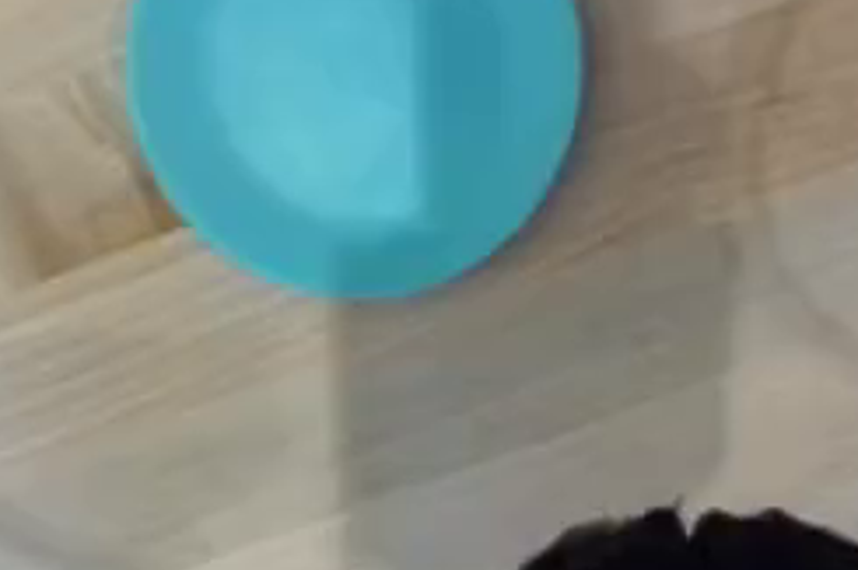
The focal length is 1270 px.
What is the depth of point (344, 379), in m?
0.355
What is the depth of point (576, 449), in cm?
36.6
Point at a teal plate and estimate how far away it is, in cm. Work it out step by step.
Pixel: (355, 54)
Edges: (124, 61), (586, 61)
Size in the image = 586 - 124 = 462 px
Real size ≈ 11.6 cm
Distance from the camera = focal length * real size / size in the image = 1270 * 11.6 / 462 = 31.9 cm
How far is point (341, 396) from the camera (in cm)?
35.7
